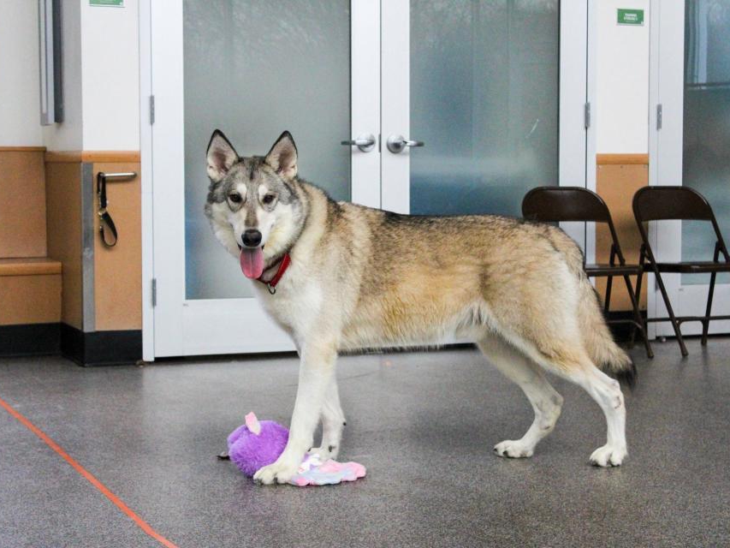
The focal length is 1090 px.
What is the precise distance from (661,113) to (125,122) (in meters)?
3.28

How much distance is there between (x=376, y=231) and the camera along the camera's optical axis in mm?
3814

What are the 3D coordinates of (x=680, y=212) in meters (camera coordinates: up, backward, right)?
(0.37, -6.57, 1.91)

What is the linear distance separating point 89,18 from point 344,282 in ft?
9.33

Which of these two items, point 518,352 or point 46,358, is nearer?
point 518,352

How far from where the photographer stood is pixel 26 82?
6595mm

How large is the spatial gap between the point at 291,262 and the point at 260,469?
0.68 metres

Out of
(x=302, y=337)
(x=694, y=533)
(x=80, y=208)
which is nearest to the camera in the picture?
(x=694, y=533)

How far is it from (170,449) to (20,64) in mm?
3537

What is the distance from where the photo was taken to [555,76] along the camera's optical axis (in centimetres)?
665

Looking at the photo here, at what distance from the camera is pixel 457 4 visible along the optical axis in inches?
252

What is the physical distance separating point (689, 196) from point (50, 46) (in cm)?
387

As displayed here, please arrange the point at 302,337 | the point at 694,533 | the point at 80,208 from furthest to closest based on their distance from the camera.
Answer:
the point at 80,208 → the point at 302,337 → the point at 694,533

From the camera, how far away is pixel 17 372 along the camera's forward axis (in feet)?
18.8

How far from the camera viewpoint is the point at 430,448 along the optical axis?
13.0 feet

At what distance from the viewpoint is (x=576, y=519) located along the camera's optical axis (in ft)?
9.97

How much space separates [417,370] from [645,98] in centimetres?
238

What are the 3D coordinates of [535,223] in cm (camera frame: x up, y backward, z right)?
(18, -383, 60)

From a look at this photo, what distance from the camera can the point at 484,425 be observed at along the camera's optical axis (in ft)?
14.2

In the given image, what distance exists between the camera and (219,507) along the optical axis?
10.4 ft

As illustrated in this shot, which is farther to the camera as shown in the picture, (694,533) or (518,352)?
(518,352)

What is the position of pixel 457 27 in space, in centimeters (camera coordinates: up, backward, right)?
(145, -642, 54)

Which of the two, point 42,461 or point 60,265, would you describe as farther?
point 60,265
